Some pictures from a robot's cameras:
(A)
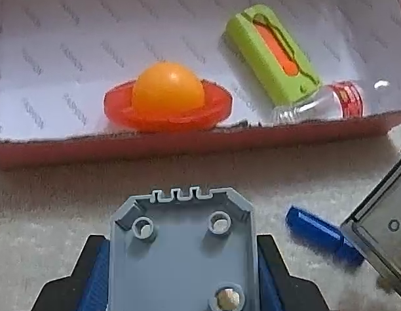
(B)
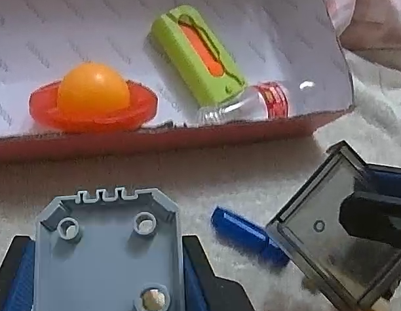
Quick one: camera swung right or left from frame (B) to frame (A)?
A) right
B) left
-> B
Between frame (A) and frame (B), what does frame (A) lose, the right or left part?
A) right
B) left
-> A
